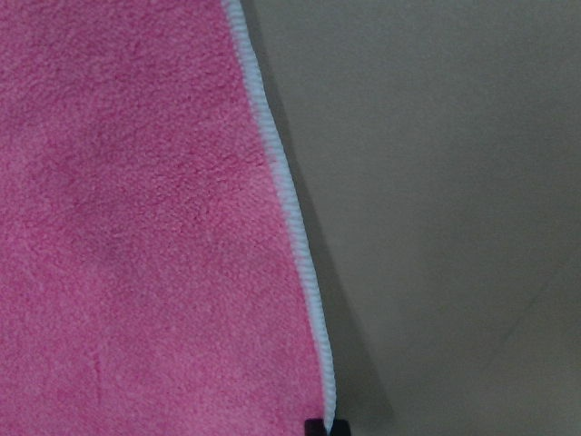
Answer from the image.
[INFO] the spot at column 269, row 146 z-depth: 6.0 inches.
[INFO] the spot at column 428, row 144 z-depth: 5.6 inches.
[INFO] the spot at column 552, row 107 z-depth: 5.2 inches.
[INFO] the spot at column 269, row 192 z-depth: 6.0 inches.
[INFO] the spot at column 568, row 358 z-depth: 5.6 inches.
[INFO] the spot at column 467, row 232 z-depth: 5.6 inches.
